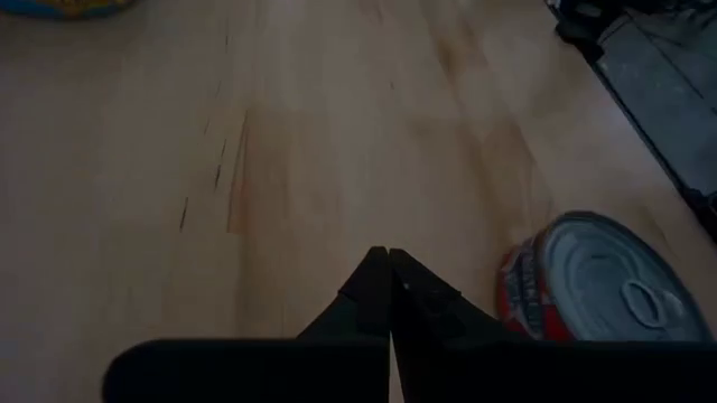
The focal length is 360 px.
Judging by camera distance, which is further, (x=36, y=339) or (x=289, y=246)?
(x=289, y=246)

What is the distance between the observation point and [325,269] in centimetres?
14.5

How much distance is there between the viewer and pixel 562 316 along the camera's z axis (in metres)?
0.13

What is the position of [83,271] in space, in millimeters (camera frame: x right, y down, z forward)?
(-88, 21, 114)

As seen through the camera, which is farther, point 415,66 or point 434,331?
point 415,66

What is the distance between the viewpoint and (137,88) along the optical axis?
160mm

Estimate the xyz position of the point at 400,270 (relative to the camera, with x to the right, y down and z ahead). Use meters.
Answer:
(0.010, 0.016, 0.088)

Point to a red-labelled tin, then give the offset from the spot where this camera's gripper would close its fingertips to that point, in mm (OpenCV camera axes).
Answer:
(594,284), offset (86, 14, 38)

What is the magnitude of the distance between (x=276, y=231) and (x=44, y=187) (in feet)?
0.26

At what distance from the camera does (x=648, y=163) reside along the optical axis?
0.30 m

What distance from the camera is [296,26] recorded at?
22.9cm

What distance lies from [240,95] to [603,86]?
1.152 ft

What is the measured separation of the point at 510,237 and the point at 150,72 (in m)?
0.20

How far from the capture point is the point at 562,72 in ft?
1.11

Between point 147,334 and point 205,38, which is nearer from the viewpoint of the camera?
point 147,334

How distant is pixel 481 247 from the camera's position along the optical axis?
18.1cm

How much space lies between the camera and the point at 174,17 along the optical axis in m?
0.19

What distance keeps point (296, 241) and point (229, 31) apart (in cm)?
13.5
